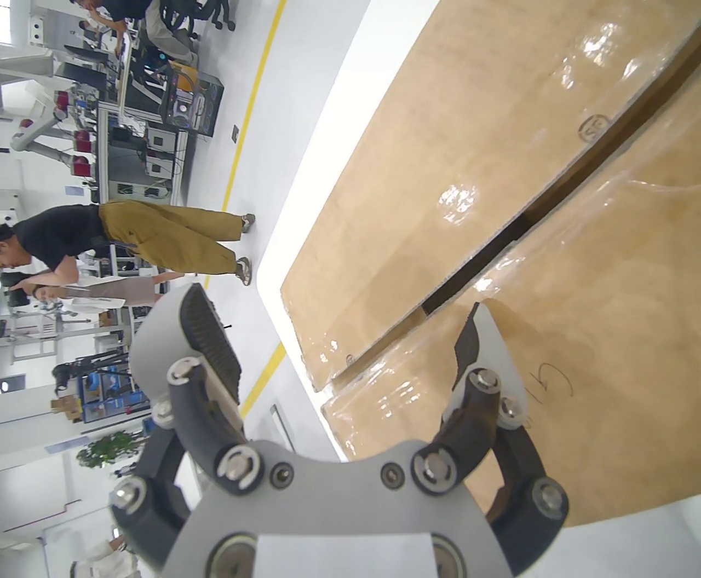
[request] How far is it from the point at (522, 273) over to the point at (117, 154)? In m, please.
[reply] ~3.973 metres
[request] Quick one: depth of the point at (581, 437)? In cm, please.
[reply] Roughly 10.4 centimetres.
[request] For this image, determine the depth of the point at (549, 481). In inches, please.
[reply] 2.5 inches or so.
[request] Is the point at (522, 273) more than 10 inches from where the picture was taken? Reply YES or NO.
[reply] NO.
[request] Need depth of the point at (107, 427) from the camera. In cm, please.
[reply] Somewhere near 420.4 centimetres.
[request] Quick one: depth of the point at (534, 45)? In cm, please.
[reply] Estimated at 9.8 centimetres.
